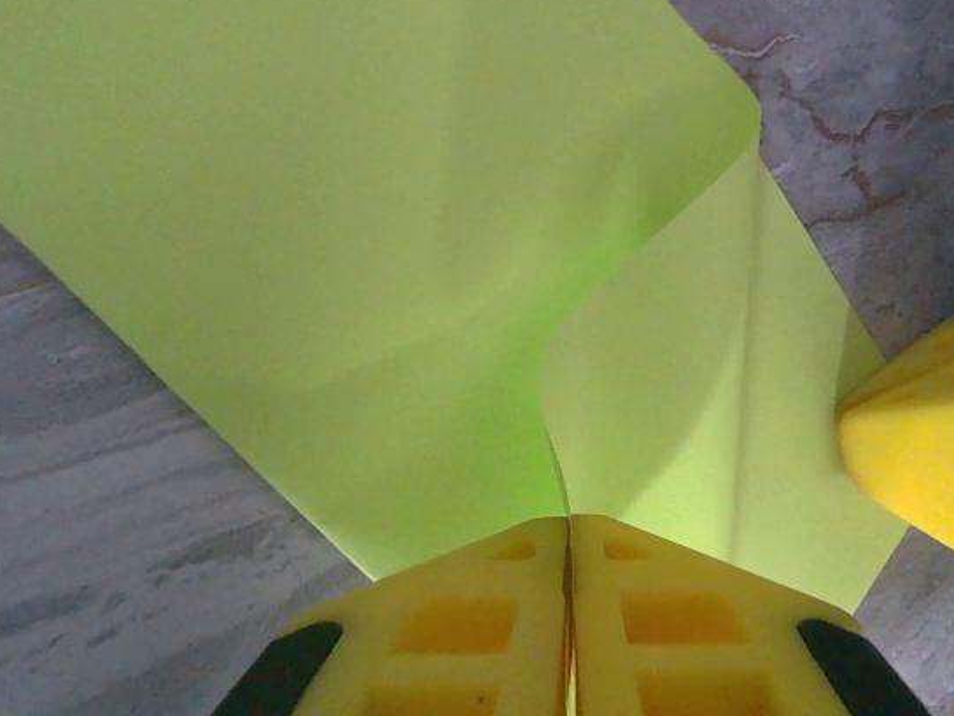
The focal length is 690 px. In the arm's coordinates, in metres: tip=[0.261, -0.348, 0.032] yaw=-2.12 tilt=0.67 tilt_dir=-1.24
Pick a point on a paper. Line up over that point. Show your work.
Paper: at (336, 137)
Going straight down, the gripper lands at: (526, 528)
Gap right in the picture ≈ -0.029 m
Gap up in the picture ≈ 0.056 m
Picture right, in the arm's axes = (cos(yaw), sin(yaw)) = (cos(-2.12), sin(-2.12)) = (-0.522, -0.853)
Picture up, in the arm's axes = (-sin(yaw), cos(yaw)) = (0.853, -0.522)
Move = gap right * picture right + gap up * picture up = -0.029 * (-0.522, -0.853) + 0.056 * (0.853, -0.522) = (0.063, -0.004) m
New position = tip + move = (0.261, -0.348) + (0.063, -0.004) = (0.324, -0.352) m
Length of the move = sqrt(0.063^2 + (-0.004)^2) = 0.063 m
Lined up before the move (within 0.02 m)? 0.063 >= 0.02, so no
